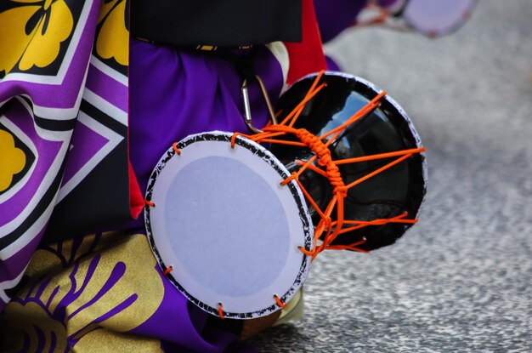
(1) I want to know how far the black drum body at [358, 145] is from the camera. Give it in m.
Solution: About 1.557 m
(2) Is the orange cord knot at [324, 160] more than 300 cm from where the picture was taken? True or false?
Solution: False
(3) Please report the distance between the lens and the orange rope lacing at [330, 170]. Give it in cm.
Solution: About 150.7 cm
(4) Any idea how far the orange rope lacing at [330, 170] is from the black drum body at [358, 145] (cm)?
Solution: About 7.0 cm
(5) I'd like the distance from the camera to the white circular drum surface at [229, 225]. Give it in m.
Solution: About 1.498 m
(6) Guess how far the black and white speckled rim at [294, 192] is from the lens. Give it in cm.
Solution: About 144.5 cm
